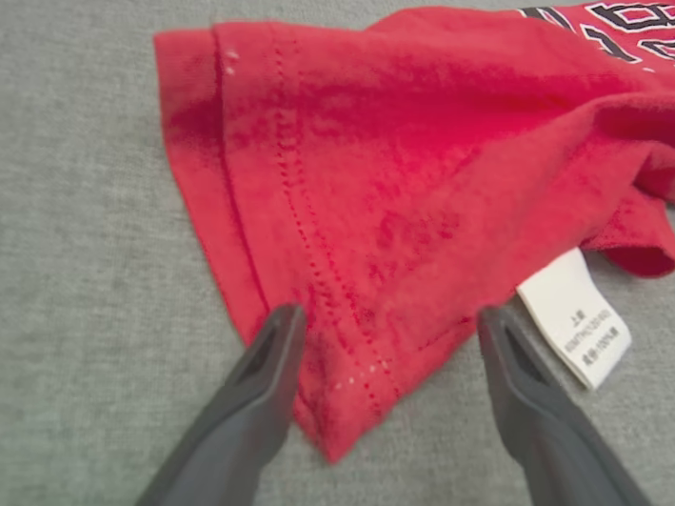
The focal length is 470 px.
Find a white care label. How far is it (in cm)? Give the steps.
Position in the image: (583, 327)
Opposite edges: (545, 267), (610, 371)
Size in pixels = sqrt((610 - 545)^2 + (371 - 267)^2) = 123 px
Real size ≈ 3.1 cm
Depth = focal length * real size / size in pixels = 470 * 3.1 / 123 = 11.8 cm
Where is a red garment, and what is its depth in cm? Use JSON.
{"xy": [405, 152], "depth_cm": 13.2}
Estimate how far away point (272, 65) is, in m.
0.11
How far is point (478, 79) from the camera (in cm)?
13.4
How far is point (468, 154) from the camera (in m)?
0.14
